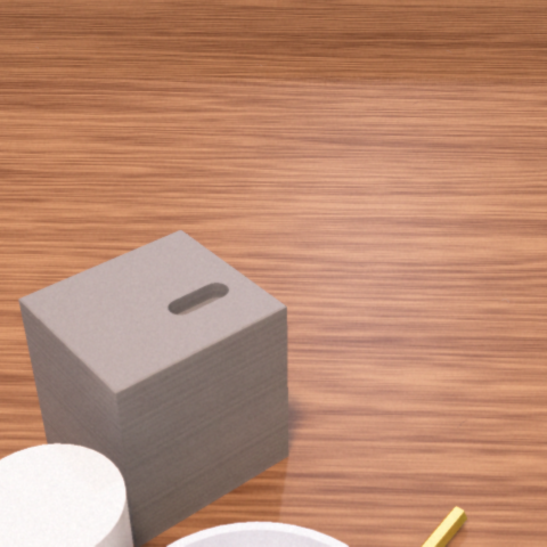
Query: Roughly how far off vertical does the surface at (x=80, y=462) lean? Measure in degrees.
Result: 90
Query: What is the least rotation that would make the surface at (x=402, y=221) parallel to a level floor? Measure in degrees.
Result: 0
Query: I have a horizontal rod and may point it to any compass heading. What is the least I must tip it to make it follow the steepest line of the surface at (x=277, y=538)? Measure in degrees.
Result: 88
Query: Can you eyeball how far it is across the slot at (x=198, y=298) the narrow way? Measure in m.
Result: 0.01
